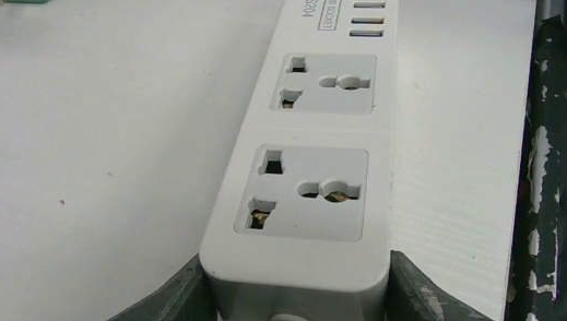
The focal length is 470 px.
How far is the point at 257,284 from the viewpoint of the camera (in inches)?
4.41

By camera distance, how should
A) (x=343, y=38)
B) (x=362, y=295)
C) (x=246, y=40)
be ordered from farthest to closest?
1. (x=246, y=40)
2. (x=343, y=38)
3. (x=362, y=295)

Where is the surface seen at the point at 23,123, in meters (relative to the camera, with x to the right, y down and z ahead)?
(-0.111, -0.015, 0.210)

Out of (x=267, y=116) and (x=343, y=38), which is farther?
(x=343, y=38)

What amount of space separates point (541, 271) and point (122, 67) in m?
0.202

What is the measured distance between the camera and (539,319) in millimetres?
160

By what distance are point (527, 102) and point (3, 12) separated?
10.36 inches

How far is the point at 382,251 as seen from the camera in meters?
0.114

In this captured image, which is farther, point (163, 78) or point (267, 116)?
point (163, 78)

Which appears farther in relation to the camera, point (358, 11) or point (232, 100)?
point (232, 100)

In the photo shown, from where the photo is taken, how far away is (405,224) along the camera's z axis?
7.21 inches

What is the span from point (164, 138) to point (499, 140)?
0.484ft

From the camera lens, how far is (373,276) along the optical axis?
109mm

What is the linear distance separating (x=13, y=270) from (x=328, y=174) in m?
0.121

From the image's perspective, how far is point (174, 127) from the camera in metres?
0.210

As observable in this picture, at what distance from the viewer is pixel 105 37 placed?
0.790 feet

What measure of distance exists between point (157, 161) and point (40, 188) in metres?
0.046

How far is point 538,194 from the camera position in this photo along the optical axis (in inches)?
7.49

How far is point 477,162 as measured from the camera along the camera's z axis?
0.200m

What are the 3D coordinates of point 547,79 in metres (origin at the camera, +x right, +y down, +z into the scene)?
(0.130, -0.040, 0.228)

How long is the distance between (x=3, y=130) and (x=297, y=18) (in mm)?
133

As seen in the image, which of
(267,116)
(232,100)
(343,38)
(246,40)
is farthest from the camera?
(246,40)

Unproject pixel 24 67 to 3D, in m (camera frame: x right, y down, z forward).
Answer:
(-0.120, -0.043, 0.229)
